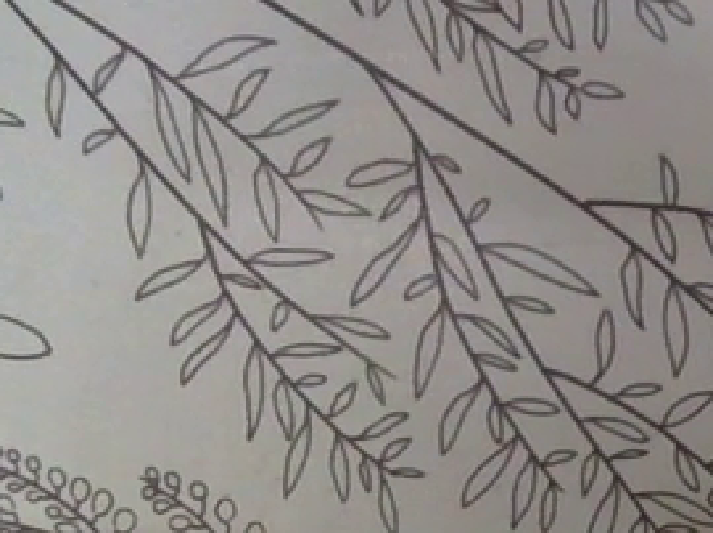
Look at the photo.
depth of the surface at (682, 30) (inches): 3
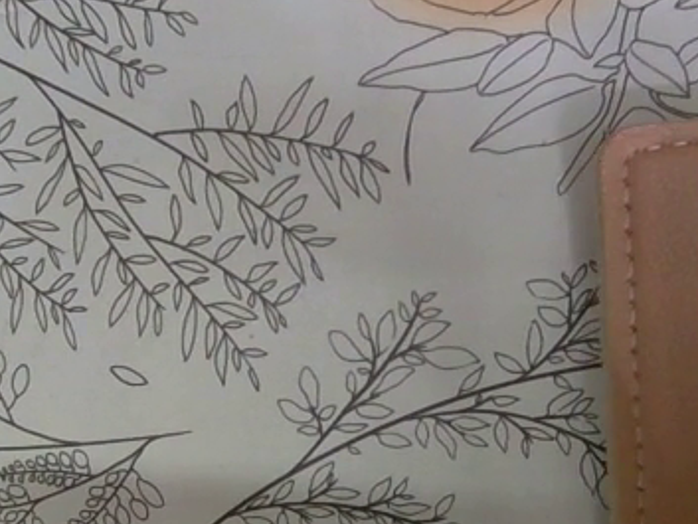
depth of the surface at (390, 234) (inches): 4
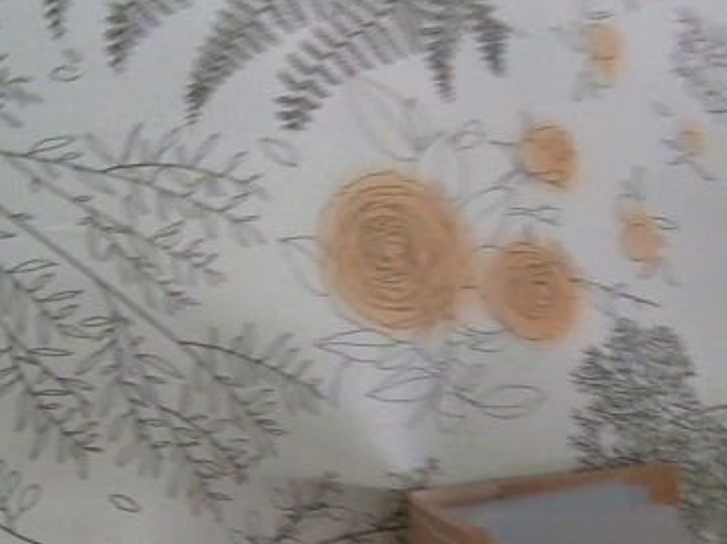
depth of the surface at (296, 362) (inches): 7
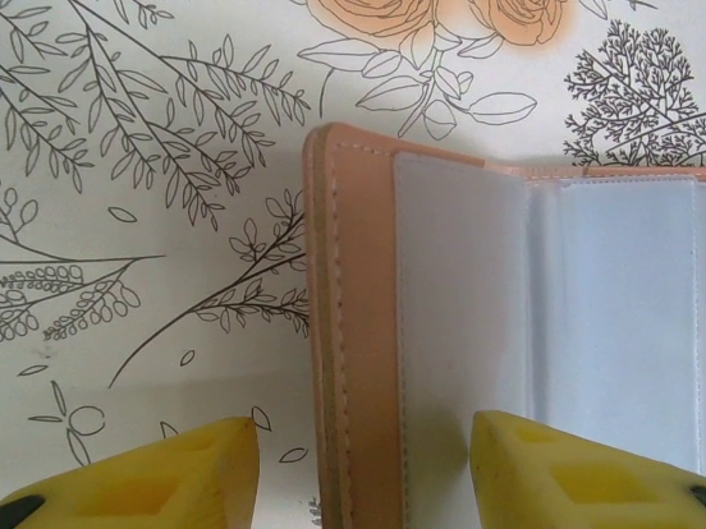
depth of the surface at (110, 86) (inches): 4
